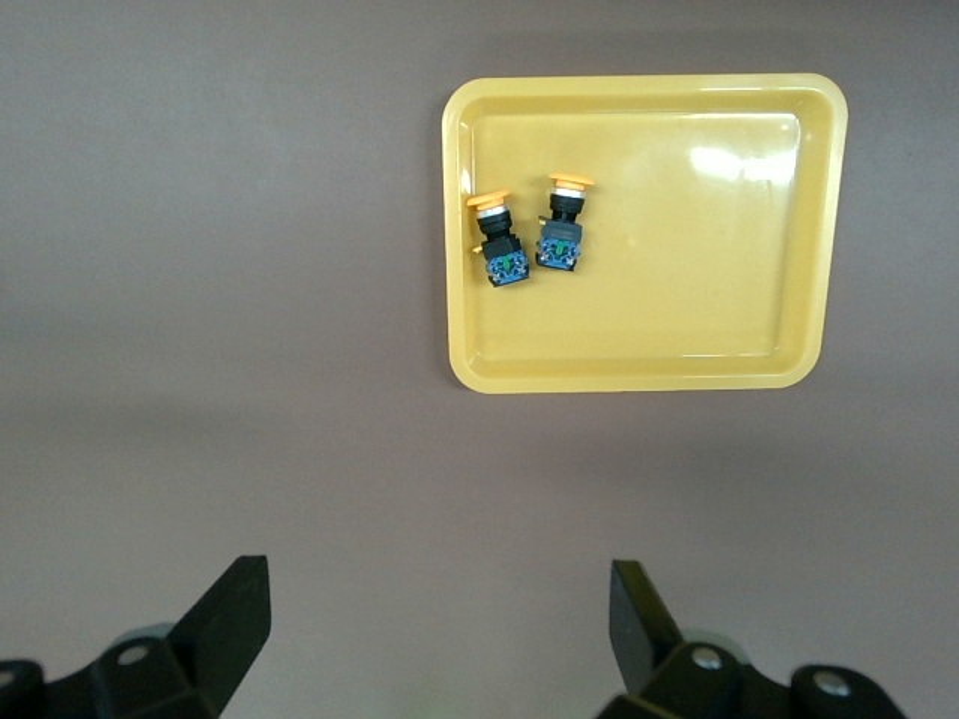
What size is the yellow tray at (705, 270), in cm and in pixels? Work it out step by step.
Physical span ~ 33.4 cm
Opposite edges: (446, 236), (834, 232)
Apparent span = sqrt((834 - 446)**2 + (236 - 232)**2) = 388 px
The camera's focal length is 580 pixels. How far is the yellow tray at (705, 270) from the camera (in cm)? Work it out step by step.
Distance from the camera = focal length * physical span / apparent span = 580 * 33.4 / 388 = 49.9 cm
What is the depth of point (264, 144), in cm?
50.2
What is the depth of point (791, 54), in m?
0.48
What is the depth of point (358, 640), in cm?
61.5
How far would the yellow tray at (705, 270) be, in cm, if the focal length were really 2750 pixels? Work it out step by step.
Distance from the camera = focal length * physical span / apparent span = 2750 * 33.4 / 388 = 236.7 cm
